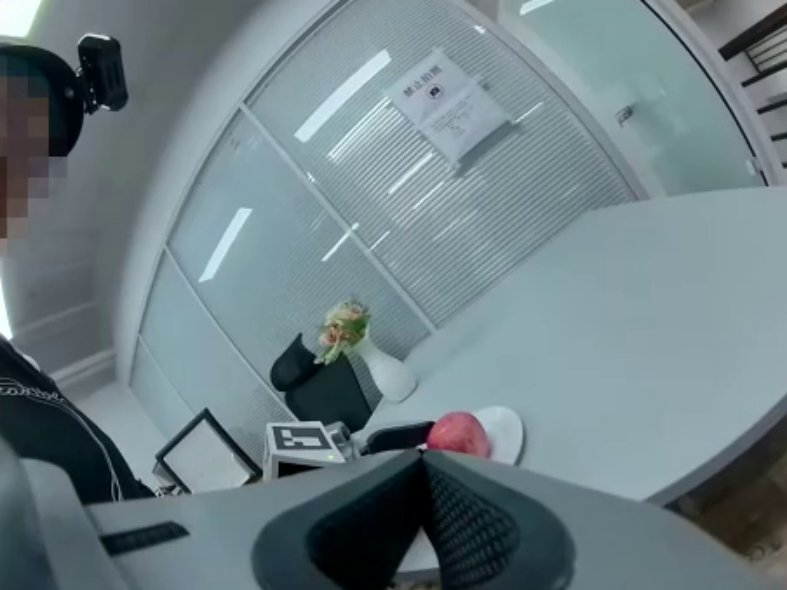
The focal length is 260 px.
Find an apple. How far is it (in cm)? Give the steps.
Location: (457, 430)
Opposite edges: (432, 427), (485, 437)
Size in pixels = √((485 - 432)² + (437 - 427)²) = 54 px
Actual size ≈ 6.1 cm
Depth = focal length · actual size / size in pixels = 260 · 6.1 / 54 = 29.4 cm
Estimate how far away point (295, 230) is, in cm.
119.4
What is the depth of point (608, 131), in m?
0.885
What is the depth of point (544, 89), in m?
0.833
